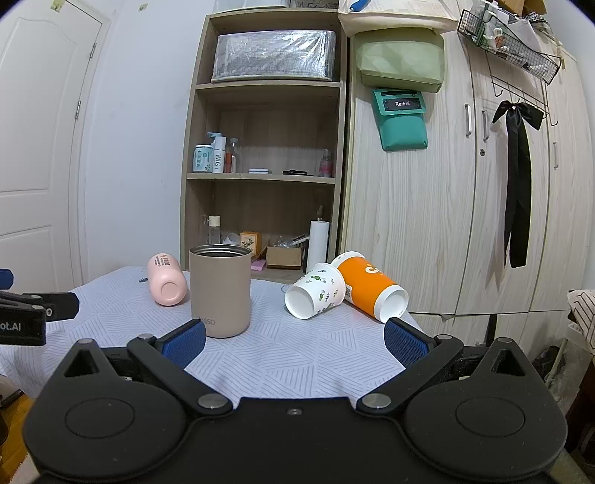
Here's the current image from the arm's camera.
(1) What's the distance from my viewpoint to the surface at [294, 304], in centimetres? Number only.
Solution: 40.7
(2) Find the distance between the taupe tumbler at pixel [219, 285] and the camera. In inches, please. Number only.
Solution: 12.0
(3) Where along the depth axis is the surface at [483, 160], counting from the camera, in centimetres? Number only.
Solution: 65.4
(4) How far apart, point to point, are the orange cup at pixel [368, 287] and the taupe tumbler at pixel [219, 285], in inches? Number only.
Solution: 9.0
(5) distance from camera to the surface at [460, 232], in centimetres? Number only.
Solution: 70.9
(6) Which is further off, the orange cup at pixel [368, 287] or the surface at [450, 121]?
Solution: surface at [450, 121]
